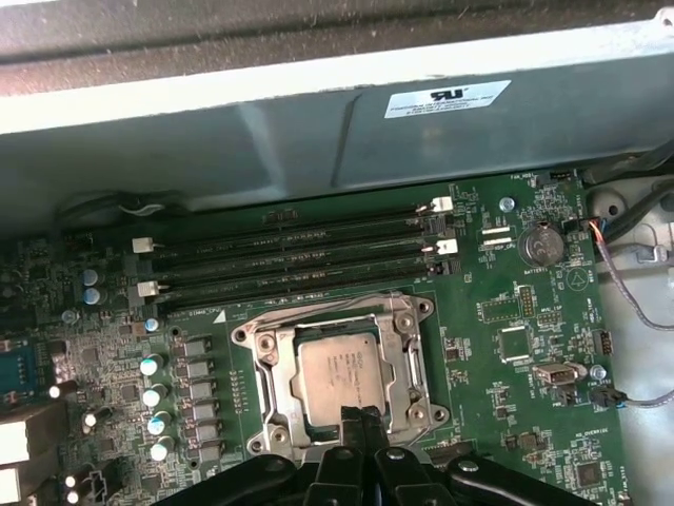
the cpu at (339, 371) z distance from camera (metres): 0.20
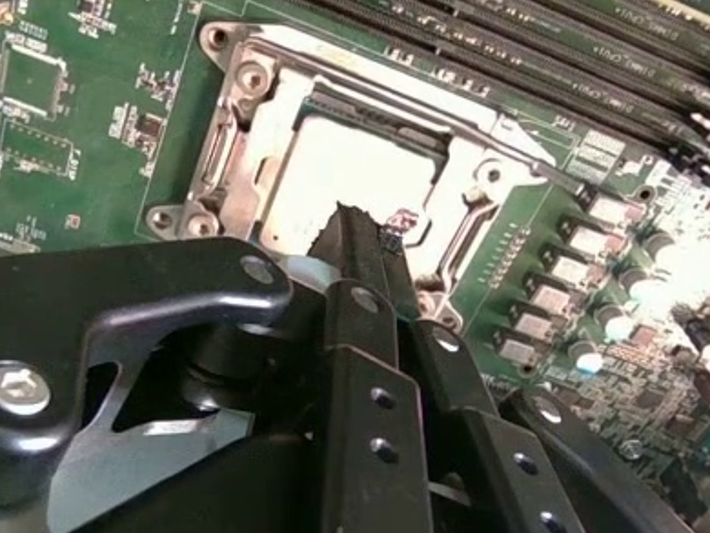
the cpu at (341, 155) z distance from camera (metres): 0.20
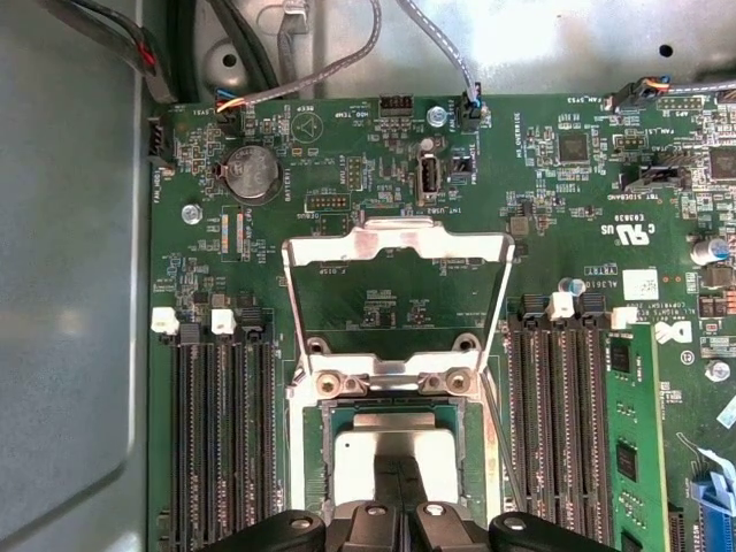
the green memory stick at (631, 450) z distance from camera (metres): 0.15
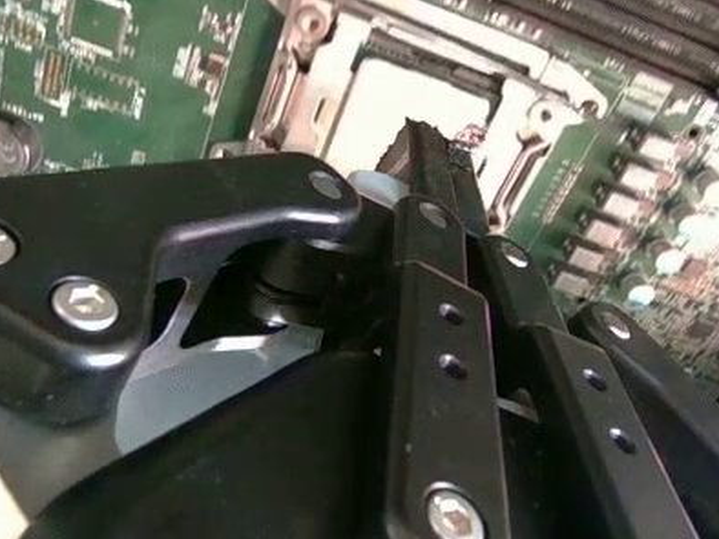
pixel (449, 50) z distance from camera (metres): 0.19
